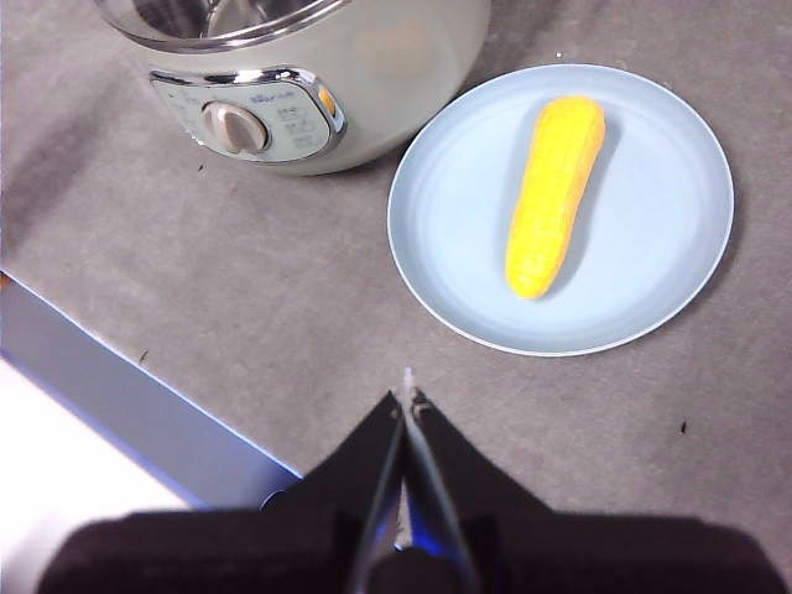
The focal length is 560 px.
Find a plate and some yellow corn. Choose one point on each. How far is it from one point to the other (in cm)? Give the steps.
Plate: at (652, 223), depth ~ 33.4 cm
Yellow corn: at (571, 124), depth ~ 33.4 cm
Gap in the image plane ~ 7.7 cm
Depth gap = 33.4 - 33.4 = 0.0 cm
Distance = sqrt(gap in the image plane**2 + depth gap**2) = sqrt(7.7**2 + 0.0**2) = 7.7 cm
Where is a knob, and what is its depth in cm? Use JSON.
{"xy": [232, 124], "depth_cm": 33.6}
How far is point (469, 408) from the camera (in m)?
0.32
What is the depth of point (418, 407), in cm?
11.7
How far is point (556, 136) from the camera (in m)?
0.33
